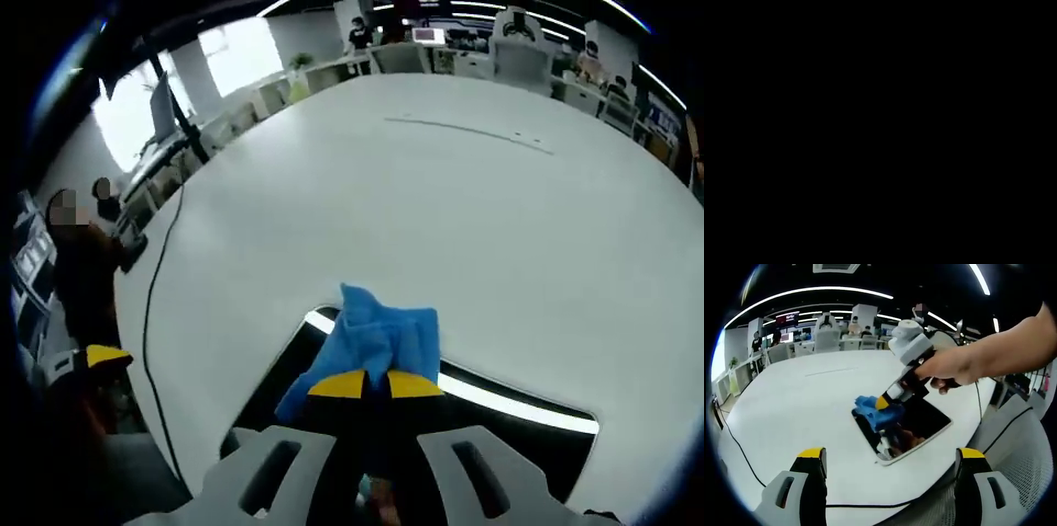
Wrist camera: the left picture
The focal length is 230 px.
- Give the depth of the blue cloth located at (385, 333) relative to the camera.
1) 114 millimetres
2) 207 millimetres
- 1
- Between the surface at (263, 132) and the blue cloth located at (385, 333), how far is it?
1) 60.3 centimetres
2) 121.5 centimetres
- 1
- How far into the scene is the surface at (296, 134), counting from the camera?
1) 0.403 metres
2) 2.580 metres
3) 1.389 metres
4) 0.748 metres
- 1
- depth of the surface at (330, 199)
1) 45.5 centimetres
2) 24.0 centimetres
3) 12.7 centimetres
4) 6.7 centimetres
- 2
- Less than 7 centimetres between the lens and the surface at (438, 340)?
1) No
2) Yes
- 1
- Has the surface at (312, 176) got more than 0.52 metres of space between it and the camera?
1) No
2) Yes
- 1
